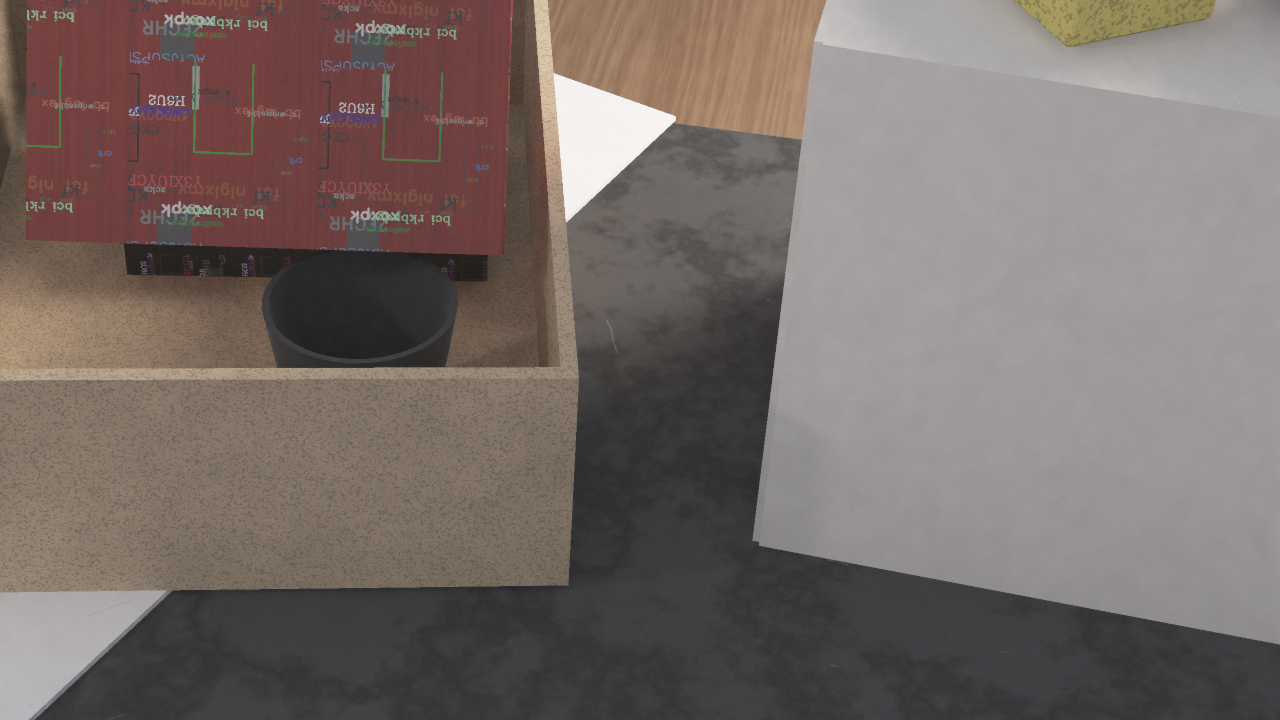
the spot at pixel (1107, 153) camera depth (cm)	84
distance the spot at pixel (971, 258) to the spot at pixel (567, 404) (cm)	18
the spot at pixel (567, 404) vs the spot at pixel (675, 454) nearer camera	spot at pixel (567, 404)
more distant of the spot at pixel (14, 348) / the spot at pixel (1259, 522)	spot at pixel (14, 348)
the spot at pixel (971, 258) distance to camera (cm)	88
the spot at pixel (307, 291) z distance from camera (cm)	101
